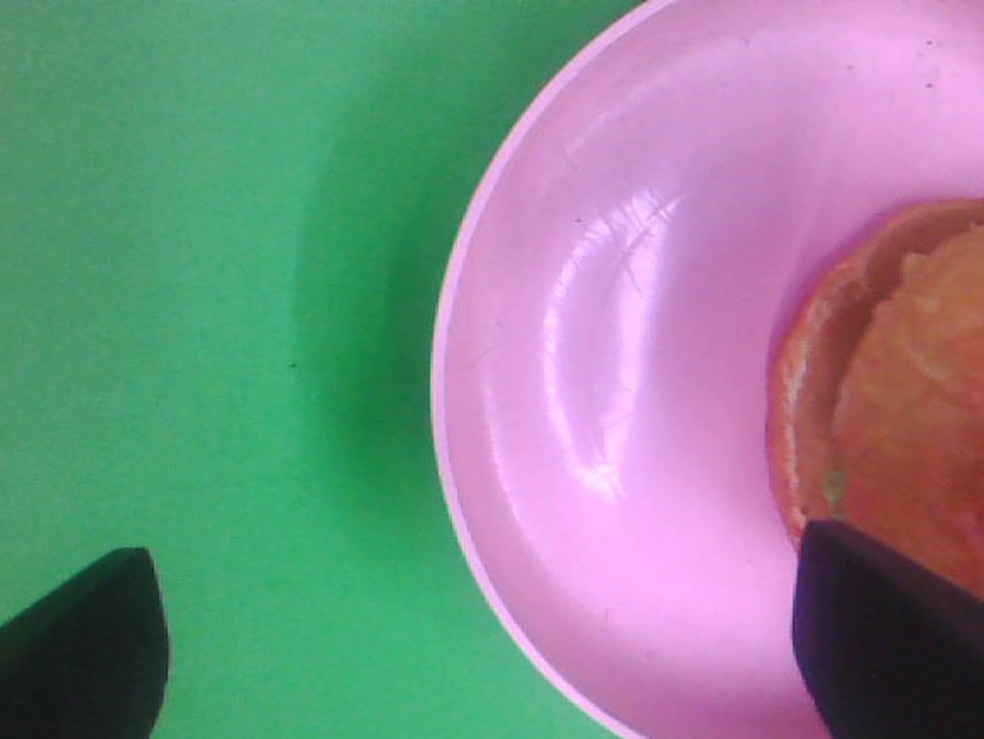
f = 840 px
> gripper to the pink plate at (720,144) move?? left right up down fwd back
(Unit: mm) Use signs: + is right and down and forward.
(+65, -51, +112)
